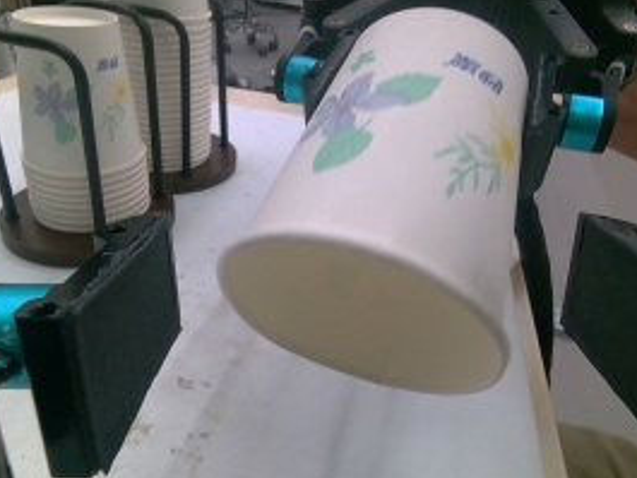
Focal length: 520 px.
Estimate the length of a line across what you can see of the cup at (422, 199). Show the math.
True size ~ 5.0 cm
Edge pixels: (270, 189), (512, 205)
Size in the image = sqrt((512 - 270)**2 + (205 - 189)**2) = 243 px
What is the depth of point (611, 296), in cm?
8.9
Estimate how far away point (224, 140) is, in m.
0.45
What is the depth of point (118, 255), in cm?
8.5
